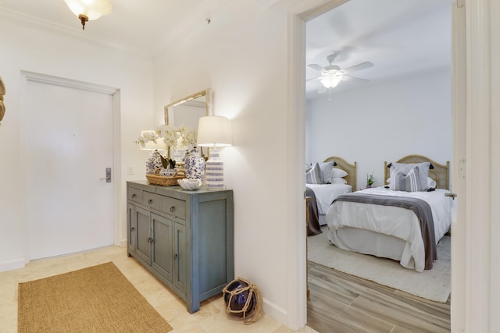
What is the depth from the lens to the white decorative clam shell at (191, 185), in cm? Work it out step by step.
Edge pixels: (178, 183), (201, 184)
True size across the line of sight ~ 19.6 cm
Size in pixels = sqrt((201 - 178)**2 + (184 - 183)**2) = 23 px
Focal length ~ 260 px
Distance = focal length * true size / size in pixels = 260 * 19.6 / 23 = 221.6 cm
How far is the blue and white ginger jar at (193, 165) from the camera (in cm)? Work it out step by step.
Edge pixels: (196, 146), (193, 179)
True size across the line of sight ~ 29.3 cm
Size in pixels = sqrt((196 - 193)**2 + (179 - 146)**2) = 33 px
Distance = focal length * true size / size in pixels = 260 * 29.3 / 33 = 230.8 cm
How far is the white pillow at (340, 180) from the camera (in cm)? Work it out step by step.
Edge pixels: (331, 180), (346, 180)
True size across the line of sight ~ 31.6 cm
Size in pixels = 346 - 331 = 15 px
Distance = focal length * true size / size in pixels = 260 * 31.6 / 15 = 547.7 cm
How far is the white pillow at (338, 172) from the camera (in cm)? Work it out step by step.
Edge pixels: (331, 173), (347, 173)
True size across the line of sight ~ 34.0 cm
Size in pixels = 347 - 331 = 16 px
Distance = focal length * true size / size in pixels = 260 * 34.0 / 16 = 552.5 cm
